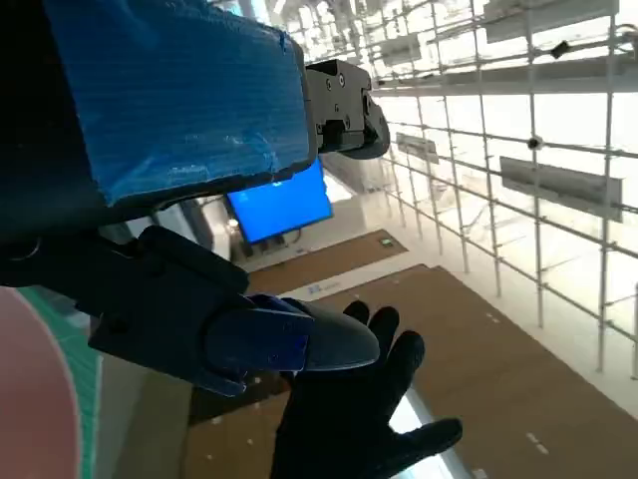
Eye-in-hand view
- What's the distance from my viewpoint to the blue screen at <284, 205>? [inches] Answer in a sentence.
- The camera is separated from the blue screen at <284, 205> by 53.8 inches.
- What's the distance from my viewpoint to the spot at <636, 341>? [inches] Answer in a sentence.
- The camera is separated from the spot at <636, 341> by 93.2 inches.
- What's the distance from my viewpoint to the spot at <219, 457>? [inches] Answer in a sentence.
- The camera is separated from the spot at <219, 457> by 90.6 inches.
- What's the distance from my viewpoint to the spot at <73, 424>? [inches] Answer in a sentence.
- The camera is separated from the spot at <73, 424> by 11.5 inches.
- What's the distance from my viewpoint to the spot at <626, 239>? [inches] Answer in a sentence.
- The camera is separated from the spot at <626, 239> by 89.5 inches.
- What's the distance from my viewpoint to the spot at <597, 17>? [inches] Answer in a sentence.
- The camera is separated from the spot at <597, 17> by 76.8 inches.
